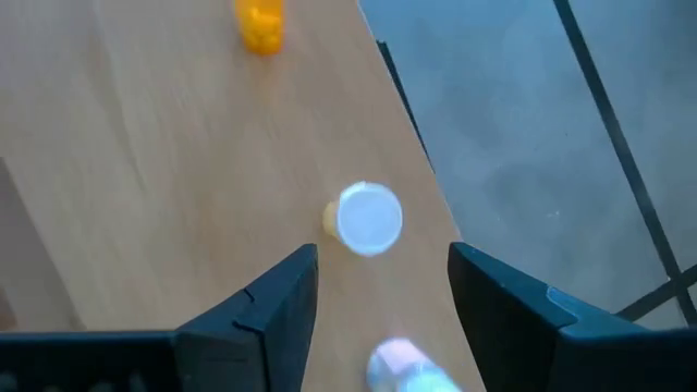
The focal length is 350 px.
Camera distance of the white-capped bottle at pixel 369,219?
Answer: Somewhere near 13.4cm.
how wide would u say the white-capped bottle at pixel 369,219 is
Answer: That'd be about 2.8cm.
